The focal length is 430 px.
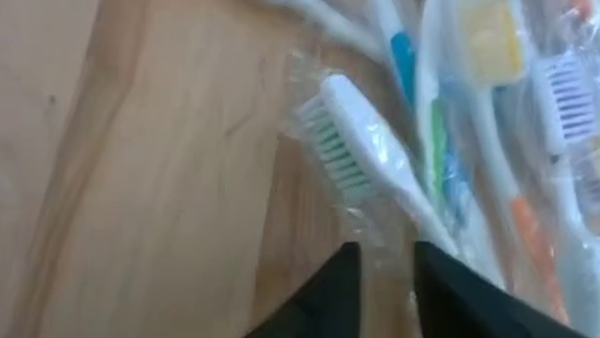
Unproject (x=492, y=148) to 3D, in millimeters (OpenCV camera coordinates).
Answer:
(59, -6, 127)

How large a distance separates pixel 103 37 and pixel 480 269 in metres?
0.117

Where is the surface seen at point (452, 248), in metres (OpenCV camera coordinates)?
(0.043, 0.022, 0.118)

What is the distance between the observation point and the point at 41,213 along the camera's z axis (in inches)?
3.56

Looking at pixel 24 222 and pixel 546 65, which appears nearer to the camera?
pixel 24 222

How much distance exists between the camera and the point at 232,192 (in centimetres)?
10.8

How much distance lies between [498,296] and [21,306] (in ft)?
0.291

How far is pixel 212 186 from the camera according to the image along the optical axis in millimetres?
106

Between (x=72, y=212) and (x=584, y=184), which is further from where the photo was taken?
(x=584, y=184)

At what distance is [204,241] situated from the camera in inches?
4.07

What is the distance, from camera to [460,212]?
0.409ft

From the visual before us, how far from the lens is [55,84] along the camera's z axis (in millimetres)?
95

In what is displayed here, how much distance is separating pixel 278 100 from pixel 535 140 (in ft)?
0.261

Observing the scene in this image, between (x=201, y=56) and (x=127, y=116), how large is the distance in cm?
2.3

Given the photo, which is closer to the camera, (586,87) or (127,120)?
(127,120)

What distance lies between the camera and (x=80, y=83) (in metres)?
0.097

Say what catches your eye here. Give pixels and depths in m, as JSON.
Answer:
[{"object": "handle", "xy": [414, 216], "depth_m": 0.110}]

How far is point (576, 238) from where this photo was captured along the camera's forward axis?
0.398 feet
